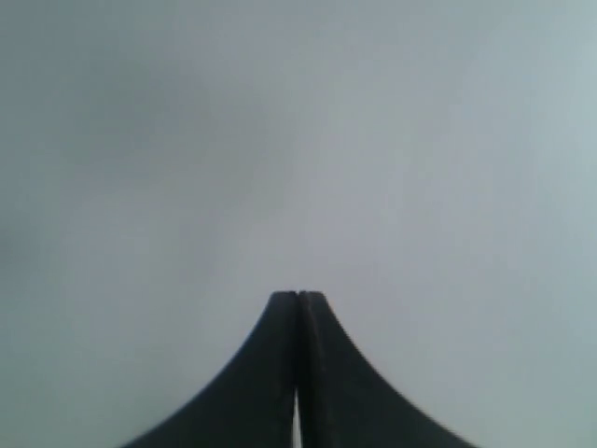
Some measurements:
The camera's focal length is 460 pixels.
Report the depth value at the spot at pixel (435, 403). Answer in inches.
16.6 inches
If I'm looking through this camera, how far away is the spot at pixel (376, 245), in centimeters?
40.8 centimeters
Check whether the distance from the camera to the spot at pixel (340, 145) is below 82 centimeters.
yes
